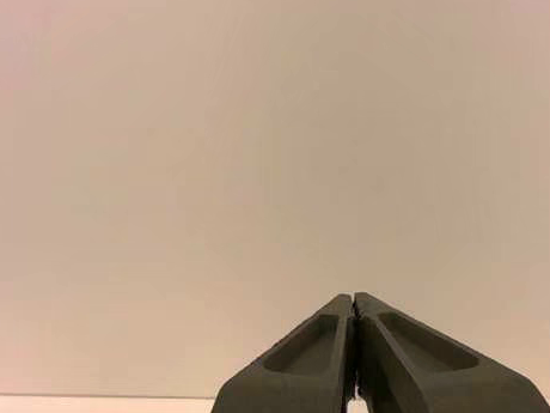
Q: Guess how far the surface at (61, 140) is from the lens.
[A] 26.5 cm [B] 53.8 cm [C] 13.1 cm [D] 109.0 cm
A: [B]
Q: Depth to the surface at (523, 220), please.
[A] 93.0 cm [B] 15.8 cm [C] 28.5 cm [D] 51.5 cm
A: [D]
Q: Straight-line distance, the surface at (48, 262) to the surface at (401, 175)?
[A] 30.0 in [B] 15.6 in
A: [B]
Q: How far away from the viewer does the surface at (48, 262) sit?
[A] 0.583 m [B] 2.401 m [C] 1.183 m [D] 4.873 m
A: [A]
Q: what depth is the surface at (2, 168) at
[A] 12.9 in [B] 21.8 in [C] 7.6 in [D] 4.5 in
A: [B]
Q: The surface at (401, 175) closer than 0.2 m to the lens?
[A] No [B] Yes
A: [A]
